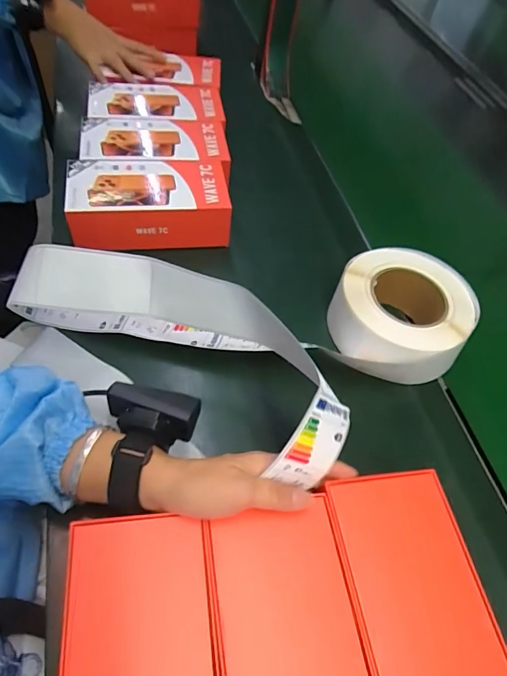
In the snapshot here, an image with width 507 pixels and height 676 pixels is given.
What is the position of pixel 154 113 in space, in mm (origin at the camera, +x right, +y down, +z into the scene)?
(-135, -298, 589)

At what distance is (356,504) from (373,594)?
0.060 meters

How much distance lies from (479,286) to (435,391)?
4.747ft

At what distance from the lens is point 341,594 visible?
0.272 metres

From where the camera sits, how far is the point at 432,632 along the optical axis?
0.886 ft

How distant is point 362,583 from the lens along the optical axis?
28.1 centimetres

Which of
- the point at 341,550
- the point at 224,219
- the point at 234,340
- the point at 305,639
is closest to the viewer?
the point at 305,639

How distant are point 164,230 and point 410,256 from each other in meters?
0.276

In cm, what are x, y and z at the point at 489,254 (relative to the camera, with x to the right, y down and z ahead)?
(87.5, -30.3, 164.8)

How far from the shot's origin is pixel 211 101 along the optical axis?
62.3 centimetres

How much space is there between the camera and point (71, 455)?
0.944 ft

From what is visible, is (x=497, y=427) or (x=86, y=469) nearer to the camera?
(x=86, y=469)

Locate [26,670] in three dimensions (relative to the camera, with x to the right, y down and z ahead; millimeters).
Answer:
(-185, 271, 309)

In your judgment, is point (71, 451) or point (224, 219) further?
point (224, 219)

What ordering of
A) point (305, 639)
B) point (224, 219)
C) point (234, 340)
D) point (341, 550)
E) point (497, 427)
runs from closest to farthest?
1. point (305, 639)
2. point (341, 550)
3. point (234, 340)
4. point (224, 219)
5. point (497, 427)

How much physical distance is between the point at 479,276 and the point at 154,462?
171.5cm

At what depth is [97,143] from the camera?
525 mm

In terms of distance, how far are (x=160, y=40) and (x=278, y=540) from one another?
85.4 centimetres

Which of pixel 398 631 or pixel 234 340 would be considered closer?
pixel 398 631

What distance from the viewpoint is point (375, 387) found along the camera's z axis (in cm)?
45.1

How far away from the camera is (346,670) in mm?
249

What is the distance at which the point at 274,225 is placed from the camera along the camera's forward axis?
0.596m

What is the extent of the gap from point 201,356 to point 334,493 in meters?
0.188
